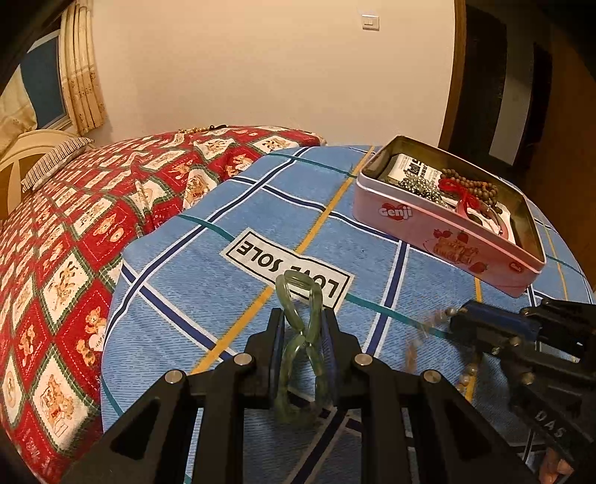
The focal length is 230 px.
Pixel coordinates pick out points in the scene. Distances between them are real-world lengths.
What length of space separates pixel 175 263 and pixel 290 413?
127mm

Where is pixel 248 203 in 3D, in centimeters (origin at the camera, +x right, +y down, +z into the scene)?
(-4.9, -5.0, 20.8)

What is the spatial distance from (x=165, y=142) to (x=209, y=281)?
53.4 centimetres

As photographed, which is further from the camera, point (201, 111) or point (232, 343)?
point (201, 111)

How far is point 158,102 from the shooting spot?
4.286 feet

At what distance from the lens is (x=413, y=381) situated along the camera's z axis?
67 mm

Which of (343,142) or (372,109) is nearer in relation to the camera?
(372,109)

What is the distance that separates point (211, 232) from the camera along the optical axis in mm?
176

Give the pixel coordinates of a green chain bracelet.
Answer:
(299,334)

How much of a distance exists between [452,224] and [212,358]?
0.193 metres

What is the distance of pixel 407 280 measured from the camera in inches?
6.33

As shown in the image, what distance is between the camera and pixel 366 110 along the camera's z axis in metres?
1.024

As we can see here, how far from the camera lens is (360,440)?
8.8cm

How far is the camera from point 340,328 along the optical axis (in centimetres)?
13.7

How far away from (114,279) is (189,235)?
0.331 ft

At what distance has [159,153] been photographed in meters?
0.380

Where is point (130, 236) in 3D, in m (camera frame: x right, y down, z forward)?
(-0.192, -0.024, 0.207)

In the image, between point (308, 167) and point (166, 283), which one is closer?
point (166, 283)
